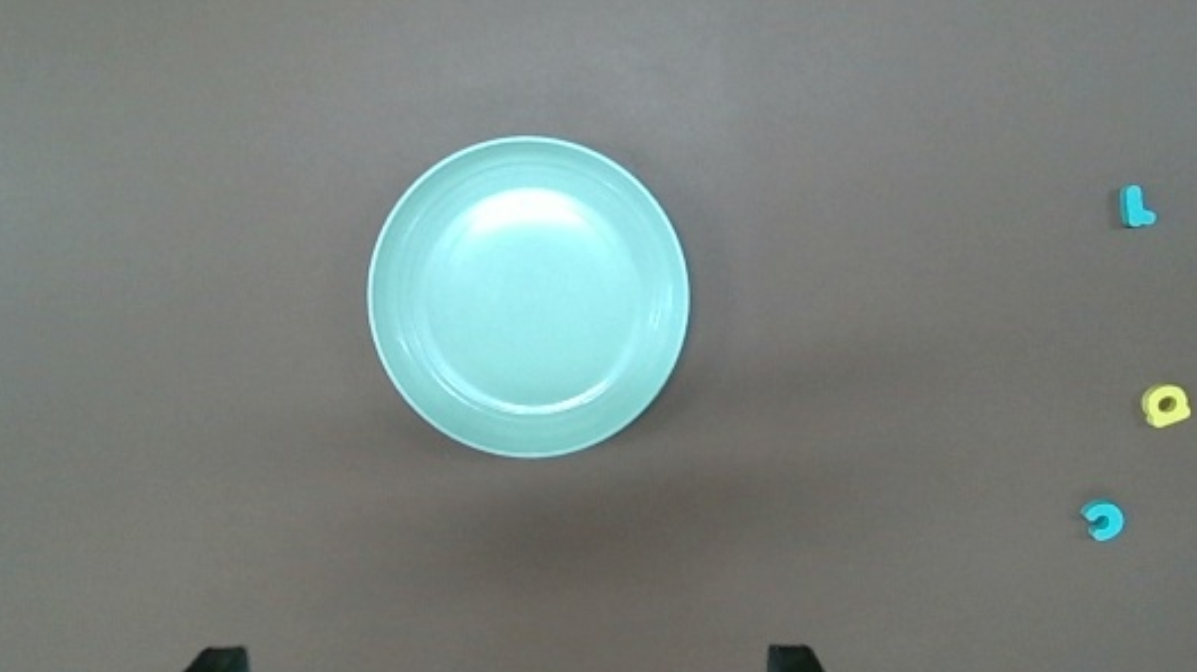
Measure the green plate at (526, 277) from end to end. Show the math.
Actual span ≈ 19.7 cm
Opposite edges: (528, 136), (528, 455)
Span in pixels = 455 - 136 = 319 px
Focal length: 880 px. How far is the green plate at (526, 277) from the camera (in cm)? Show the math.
Distance = focal length * actual span / span in pixels = 880 * 19.7 / 319 = 54.3 cm
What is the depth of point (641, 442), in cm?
56.9
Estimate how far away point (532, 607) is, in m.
0.586
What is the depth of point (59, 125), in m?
0.556
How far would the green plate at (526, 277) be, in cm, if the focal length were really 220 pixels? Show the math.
Distance = focal length * actual span / span in pixels = 220 * 19.7 / 319 = 13.6 cm
